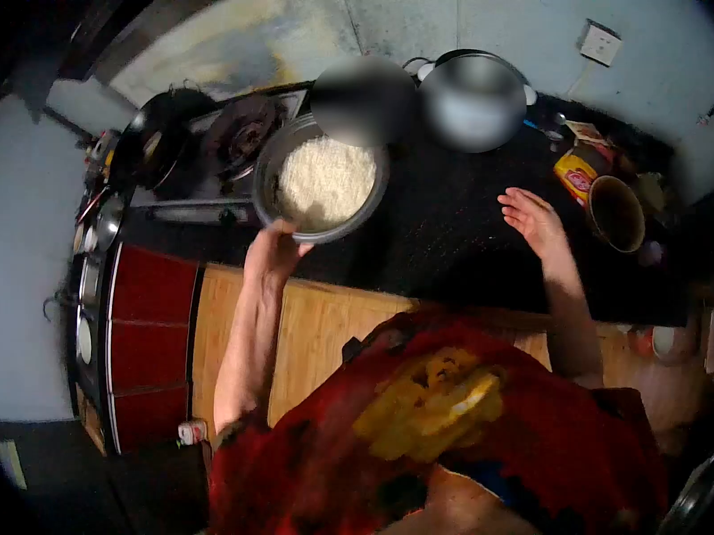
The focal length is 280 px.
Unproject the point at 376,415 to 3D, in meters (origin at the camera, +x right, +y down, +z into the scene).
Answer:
(0.014, 0.117, 0.196)

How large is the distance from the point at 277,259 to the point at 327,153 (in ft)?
0.637

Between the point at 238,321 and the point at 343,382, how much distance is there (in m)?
0.153

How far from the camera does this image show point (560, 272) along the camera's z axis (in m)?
0.320

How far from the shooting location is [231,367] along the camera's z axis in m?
0.300

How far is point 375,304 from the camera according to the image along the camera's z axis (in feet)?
4.303

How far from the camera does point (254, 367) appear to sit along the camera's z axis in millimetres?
309

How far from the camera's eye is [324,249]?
0.574 m

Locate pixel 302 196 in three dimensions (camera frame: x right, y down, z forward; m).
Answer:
(-0.086, -0.110, 0.414)

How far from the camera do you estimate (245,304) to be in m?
0.315

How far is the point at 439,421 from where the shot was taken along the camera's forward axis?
18.3 centimetres

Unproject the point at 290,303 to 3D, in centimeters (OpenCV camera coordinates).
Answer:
(-34.7, 18.7, 139.7)

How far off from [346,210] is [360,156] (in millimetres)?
91

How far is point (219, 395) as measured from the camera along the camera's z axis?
0.968ft

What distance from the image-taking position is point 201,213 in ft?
2.022
